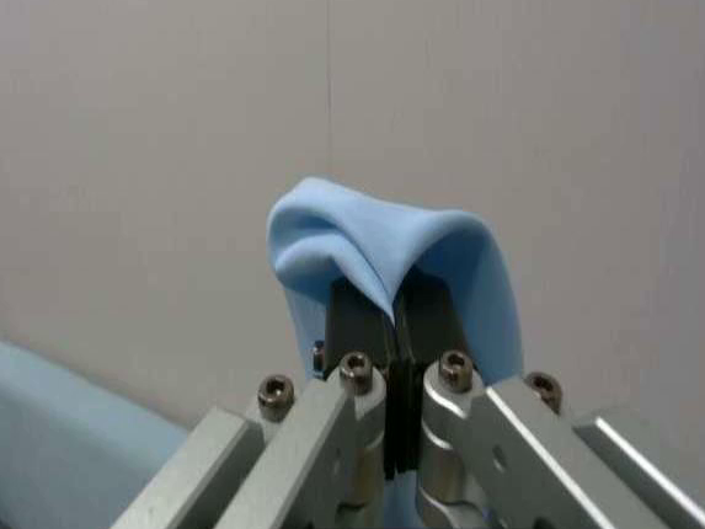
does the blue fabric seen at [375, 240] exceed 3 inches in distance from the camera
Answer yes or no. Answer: Yes
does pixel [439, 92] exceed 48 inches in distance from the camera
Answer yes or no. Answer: No
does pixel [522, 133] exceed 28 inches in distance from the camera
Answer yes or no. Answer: No
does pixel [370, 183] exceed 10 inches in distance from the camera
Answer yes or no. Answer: Yes
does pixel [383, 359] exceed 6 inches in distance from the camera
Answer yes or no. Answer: No
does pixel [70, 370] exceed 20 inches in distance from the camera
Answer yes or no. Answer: Yes
